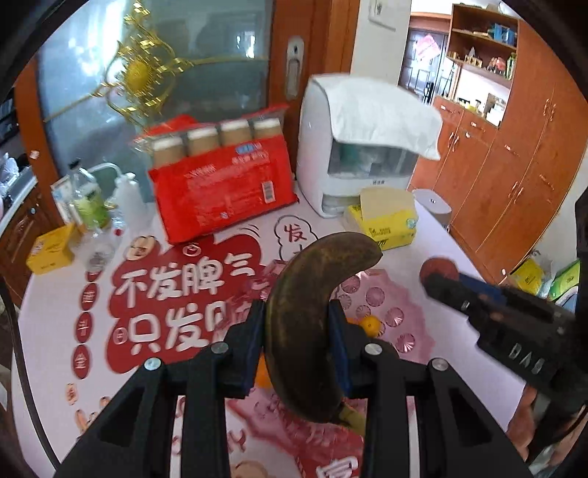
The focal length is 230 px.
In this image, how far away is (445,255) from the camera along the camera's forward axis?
450 mm

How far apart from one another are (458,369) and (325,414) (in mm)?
350

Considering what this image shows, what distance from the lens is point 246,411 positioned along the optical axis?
232mm

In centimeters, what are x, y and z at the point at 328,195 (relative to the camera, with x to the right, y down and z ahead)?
(7.1, -10.7, 43.8)

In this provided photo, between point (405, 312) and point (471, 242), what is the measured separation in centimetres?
177.1

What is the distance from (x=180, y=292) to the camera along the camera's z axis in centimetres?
34.2

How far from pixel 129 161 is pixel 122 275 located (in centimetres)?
30.2

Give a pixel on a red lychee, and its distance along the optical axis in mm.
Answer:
(437, 267), 133 mm

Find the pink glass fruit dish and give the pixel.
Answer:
[390,313]

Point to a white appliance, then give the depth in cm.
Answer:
(353, 162), 39.8 cm

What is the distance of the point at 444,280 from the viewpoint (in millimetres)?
122

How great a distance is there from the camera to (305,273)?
0.116m

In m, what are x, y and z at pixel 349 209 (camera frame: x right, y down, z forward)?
(0.116, -0.083, 0.448)

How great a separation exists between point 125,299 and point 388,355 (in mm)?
416

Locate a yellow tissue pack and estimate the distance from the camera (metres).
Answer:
(386, 221), 0.415 metres

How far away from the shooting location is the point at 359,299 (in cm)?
32.7

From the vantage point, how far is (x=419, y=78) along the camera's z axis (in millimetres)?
1824

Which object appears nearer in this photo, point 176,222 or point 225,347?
point 225,347

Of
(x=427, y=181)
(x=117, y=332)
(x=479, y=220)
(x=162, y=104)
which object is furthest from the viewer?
(x=427, y=181)

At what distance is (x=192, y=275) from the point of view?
1.204 ft

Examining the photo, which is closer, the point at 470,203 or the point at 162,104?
the point at 162,104
